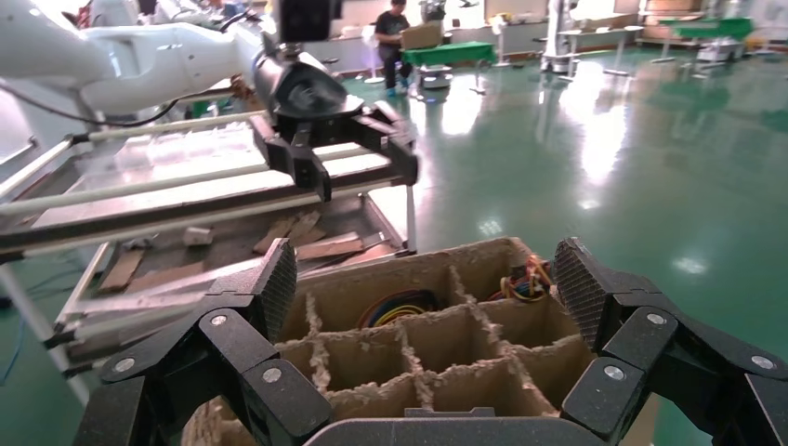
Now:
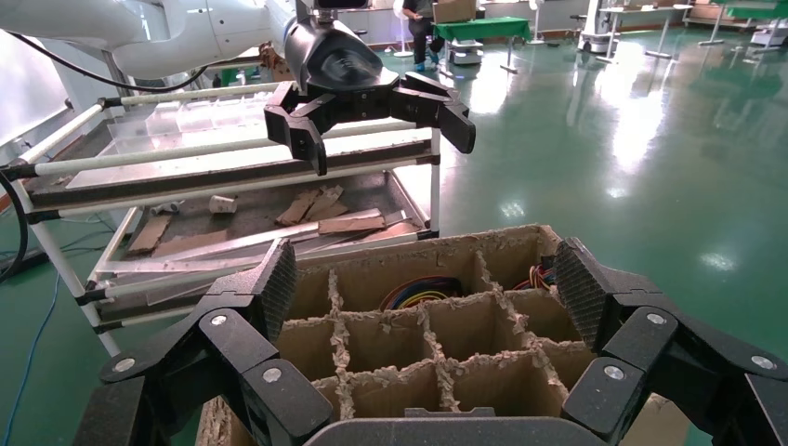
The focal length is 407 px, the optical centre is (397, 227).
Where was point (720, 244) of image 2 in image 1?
[690, 249]
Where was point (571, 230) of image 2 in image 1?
[546, 243]
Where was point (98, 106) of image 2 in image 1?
[66, 143]
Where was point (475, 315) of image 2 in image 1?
[451, 328]
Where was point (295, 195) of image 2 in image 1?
[271, 223]
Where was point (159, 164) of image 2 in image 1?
[131, 199]
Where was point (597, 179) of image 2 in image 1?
[567, 193]
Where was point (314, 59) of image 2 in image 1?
[282, 90]
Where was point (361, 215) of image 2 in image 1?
[339, 239]
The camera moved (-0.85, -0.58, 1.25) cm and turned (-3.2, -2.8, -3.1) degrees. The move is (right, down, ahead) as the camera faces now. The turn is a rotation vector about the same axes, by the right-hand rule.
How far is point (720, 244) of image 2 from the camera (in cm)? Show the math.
Same point in image 1: (690, 249)
Lens distortion: small
Corrected for the turn = (690, 249) rotated by (3.2, 2.8, 3.1) degrees = (719, 244)
Disparity in x = 719 - 720 = -1 px, too small to triangulate
Estimated depth: about 204.3 cm
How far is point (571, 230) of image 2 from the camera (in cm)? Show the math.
Same point in image 1: (546, 243)
Lens distortion: small
Corrected for the turn = (546, 243) rotated by (3.2, 2.8, 3.1) degrees = (568, 229)
Disparity in x = 568 - 571 = -3 px, too small to triangulate
Estimated depth: about 219.9 cm
